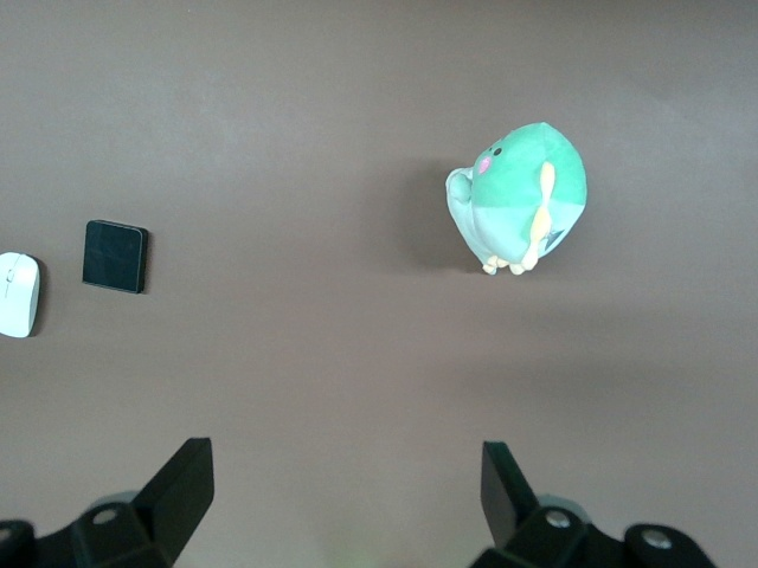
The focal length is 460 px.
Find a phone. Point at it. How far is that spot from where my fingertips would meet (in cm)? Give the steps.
Where the fingertips would meet: at (351, 452), depth ~ 16.4 cm
Phone: at (114, 256), depth ~ 57.9 cm
Forward = object depth - fingertip depth = 57.9 - 16.4 = 41.5 cm
Right of the fingertips ~ -33.0 cm
Down from the fingertips ~ -9.8 cm
Total distance = sqrt(forward**2 + right**2 + down**2) = sqrt(41.5**2 + (-33.0)**2 + (-9.8)**2) = 53.9 cm
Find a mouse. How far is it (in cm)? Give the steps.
Pixel: (18, 295)
Edges: (20, 253), (20, 337)
Apparent size = 337 - 253 = 84 px
Real size ~ 11.2 cm
Distance from the camera = focal length * real size / apparent size = 460 * 11.2 / 84 = 61.3 cm
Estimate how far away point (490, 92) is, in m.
0.54
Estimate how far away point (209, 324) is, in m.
0.60
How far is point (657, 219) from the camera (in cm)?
55.6
